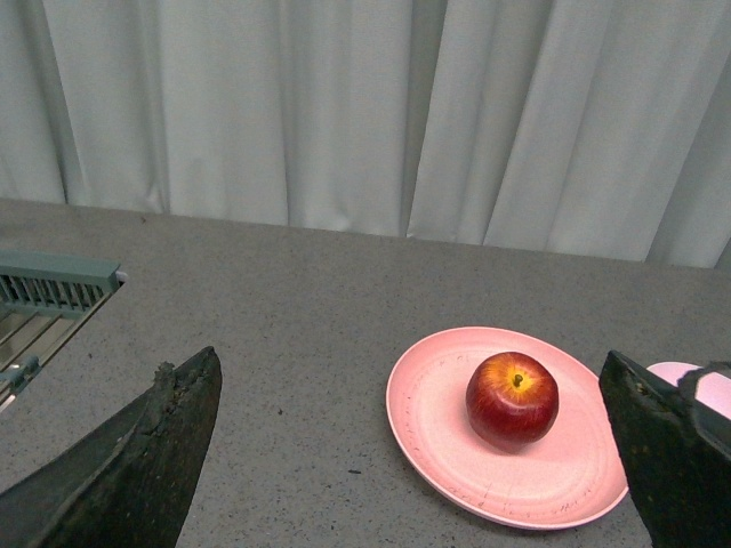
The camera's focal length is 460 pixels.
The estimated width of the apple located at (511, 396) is 7.6 cm.
